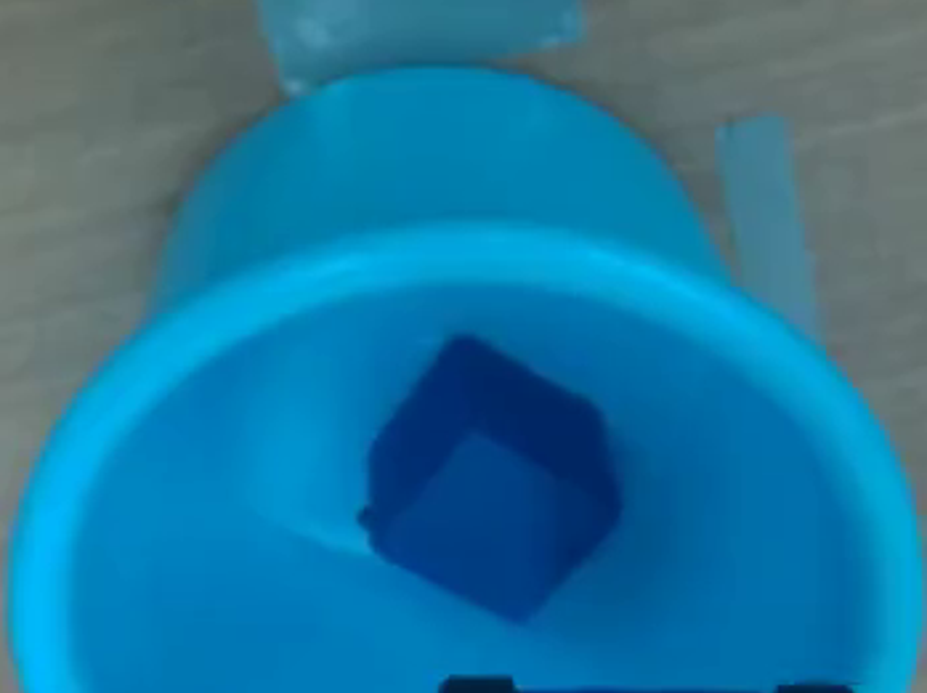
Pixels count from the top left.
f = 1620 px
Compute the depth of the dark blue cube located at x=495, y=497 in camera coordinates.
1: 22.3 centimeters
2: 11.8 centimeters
1
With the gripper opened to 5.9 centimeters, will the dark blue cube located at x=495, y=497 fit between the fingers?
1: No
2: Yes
2
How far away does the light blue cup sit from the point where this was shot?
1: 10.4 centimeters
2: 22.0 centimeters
2
